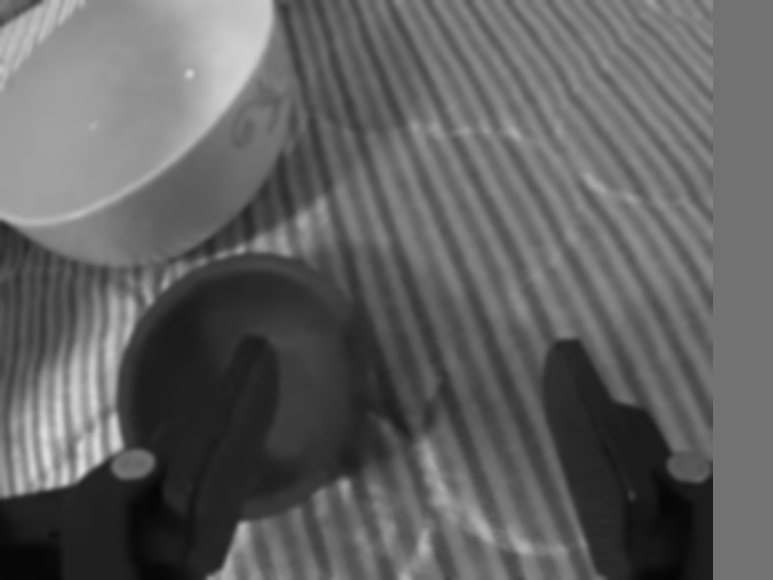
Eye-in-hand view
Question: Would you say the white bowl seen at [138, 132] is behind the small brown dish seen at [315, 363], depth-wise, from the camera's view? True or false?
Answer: true

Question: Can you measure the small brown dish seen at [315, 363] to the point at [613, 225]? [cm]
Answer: 10.0

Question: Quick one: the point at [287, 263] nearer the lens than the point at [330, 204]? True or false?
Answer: true

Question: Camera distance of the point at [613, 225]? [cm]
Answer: 17.2

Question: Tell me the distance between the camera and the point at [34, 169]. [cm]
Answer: 19.5

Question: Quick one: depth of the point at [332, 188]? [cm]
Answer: 20.7

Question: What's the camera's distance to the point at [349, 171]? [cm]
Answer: 20.9

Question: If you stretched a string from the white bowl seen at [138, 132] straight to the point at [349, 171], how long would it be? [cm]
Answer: 9.1

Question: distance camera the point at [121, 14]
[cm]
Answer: 21.3

